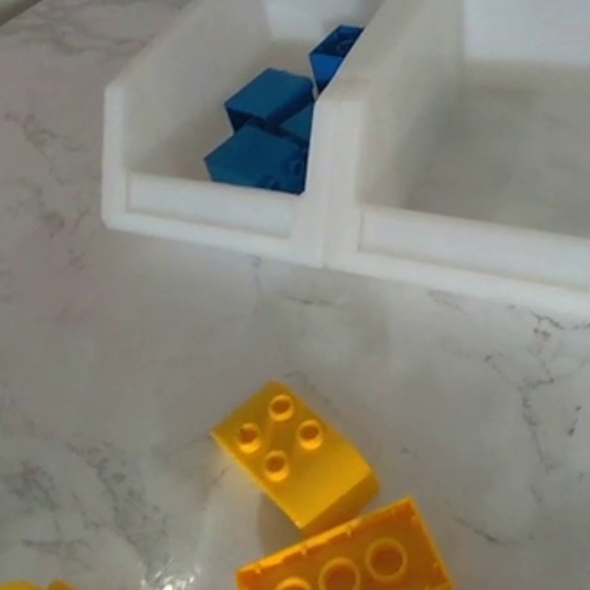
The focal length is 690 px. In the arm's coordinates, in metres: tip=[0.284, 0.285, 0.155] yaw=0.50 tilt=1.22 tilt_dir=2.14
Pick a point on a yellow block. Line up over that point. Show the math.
Yellow block: at (371, 571)
Spot straight below the gripper: below the image
Offset right in the image: about -0.010 m
Offset up in the image: about 0.046 m
Image right, in the arm's axes = (cos(yaw), sin(yaw)) = (cos(0.50), sin(0.50)) = (0.878, 0.479)
Image up, in the arm's axes = (-sin(yaw), cos(yaw)) = (-0.479, 0.878)
Move = offset right * image right + offset up * image up = -0.010 * (0.878, 0.479) + 0.046 * (-0.479, 0.878) = (-0.031, 0.036) m
Goal = tip + move = (0.284, 0.285) + (-0.031, 0.036) = (0.253, 0.321) m
Distance to move = sqrt((-0.031)^2 + 0.036^2) = 0.048 m
Lined up before the move (within 0.02 m)? 0.048 >= 0.02, so no
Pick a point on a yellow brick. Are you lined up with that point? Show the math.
Yellow brick: at (289, 449)
Spot straight below the gripper: below the image
Offset right in the image: about -0.035 m
Offset up in the image: about 0.088 m
Image right, in the arm's axes = (cos(yaw), sin(yaw)) = (cos(0.50), sin(0.50)) = (0.878, 0.479)
Image up, in the arm's axes = (-sin(yaw), cos(yaw)) = (-0.479, 0.878)
Move = offset right * image right + offset up * image up = -0.035 * (0.878, 0.479) + 0.088 * (-0.479, 0.878) = (-0.073, 0.060) m
Goal = tip + move = (0.284, 0.285) + (-0.073, 0.060) = (0.211, 0.345) m
Distance to move = sqrt((-0.073)^2 + 0.060^2) = 0.094 m
Lined up (within 0.02 m)? 0.094 >= 0.02, so no
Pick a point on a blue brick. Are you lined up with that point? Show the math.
Blue brick: at (274, 96)
Spot straight below the gripper: below the image
Offset right in the image: about -0.045 m
Offset up in the image: about 0.289 m
Image right, in the arm's axes = (cos(yaw), sin(yaw)) = (cos(0.50), sin(0.50)) = (0.878, 0.479)
Image up, in the arm's axes = (-sin(yaw), cos(yaw)) = (-0.479, 0.878)
Move = offset right * image right + offset up * image up = -0.045 * (0.878, 0.479) + 0.289 * (-0.479, 0.878) = (-0.178, 0.232) m
Goal = tip + move = (0.284, 0.285) + (-0.178, 0.232) = (0.106, 0.517) m
Distance to move = sqrt((-0.178)^2 + 0.232^2) = 0.292 m
Lined up (within 0.02 m)? 0.292 >= 0.02, so no
